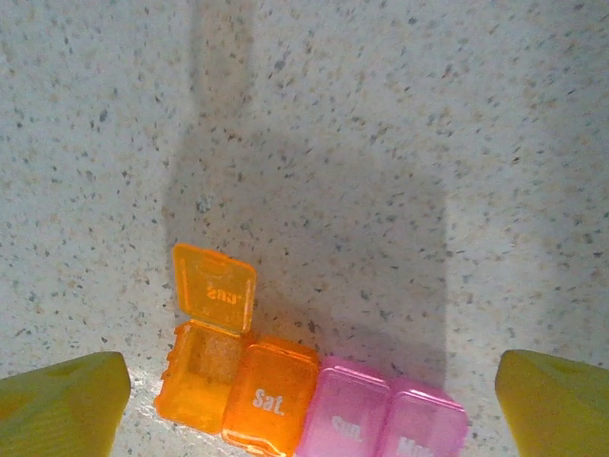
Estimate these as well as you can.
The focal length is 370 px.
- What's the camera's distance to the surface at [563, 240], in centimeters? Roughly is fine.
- Around 16 centimetres.
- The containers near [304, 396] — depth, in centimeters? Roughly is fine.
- 14 centimetres, roughly.
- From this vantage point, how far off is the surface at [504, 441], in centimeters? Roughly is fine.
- Looks like 15 centimetres.
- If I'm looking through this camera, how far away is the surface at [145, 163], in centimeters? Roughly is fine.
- Roughly 17 centimetres from the viewpoint.
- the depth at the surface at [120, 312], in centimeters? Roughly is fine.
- The camera is 17 centimetres from the surface at [120, 312].
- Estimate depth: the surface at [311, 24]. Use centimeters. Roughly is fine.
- Close to 17 centimetres.
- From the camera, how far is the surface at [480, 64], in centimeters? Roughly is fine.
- It's about 16 centimetres away.
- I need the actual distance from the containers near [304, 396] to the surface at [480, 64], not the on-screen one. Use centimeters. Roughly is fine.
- 16 centimetres or so.
